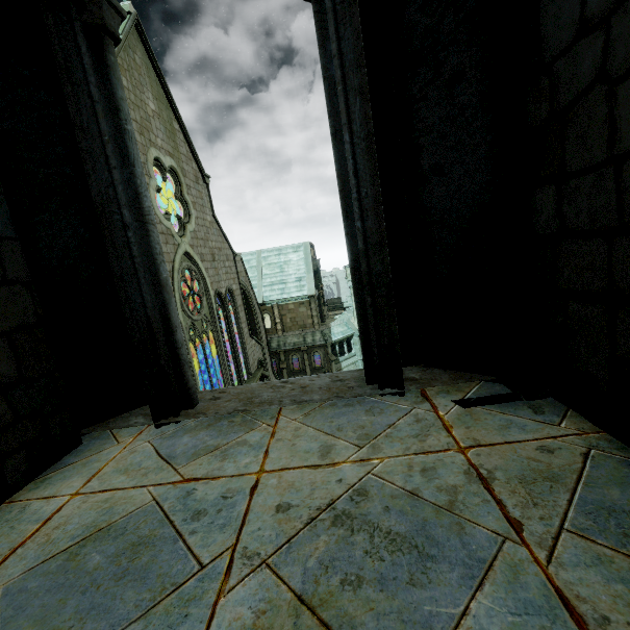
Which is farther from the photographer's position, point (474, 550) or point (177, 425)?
point (177, 425)

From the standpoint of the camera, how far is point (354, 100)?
239 centimetres

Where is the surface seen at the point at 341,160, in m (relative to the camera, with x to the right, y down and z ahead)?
(0.20, -1.19, 2.60)

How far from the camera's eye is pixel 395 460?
1.91 meters

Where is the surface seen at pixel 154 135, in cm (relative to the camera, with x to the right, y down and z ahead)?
(-751, -838, 1576)

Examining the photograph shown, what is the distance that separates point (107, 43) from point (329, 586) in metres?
3.75

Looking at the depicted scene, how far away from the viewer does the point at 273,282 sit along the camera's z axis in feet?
126

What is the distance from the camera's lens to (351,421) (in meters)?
2.45

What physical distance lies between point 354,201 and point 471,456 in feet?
6.13

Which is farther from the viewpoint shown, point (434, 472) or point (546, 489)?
point (434, 472)

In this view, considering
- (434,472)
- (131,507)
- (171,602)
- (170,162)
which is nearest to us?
(171,602)

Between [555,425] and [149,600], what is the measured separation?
89.1 inches

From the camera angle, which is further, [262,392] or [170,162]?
[170,162]

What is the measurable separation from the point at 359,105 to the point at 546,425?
2448mm

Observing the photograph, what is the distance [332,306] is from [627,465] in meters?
53.3

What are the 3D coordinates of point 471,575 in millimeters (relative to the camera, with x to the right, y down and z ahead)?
(569, 948, 1198)

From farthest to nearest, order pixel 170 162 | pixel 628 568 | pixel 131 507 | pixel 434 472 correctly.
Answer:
pixel 170 162 > pixel 131 507 > pixel 434 472 > pixel 628 568

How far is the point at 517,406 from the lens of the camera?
2.27 meters

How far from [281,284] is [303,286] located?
2.59 meters

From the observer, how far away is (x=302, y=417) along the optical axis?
2.64 metres

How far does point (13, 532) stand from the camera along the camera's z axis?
6.05 ft

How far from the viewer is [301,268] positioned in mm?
38856

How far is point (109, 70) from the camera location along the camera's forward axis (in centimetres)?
257
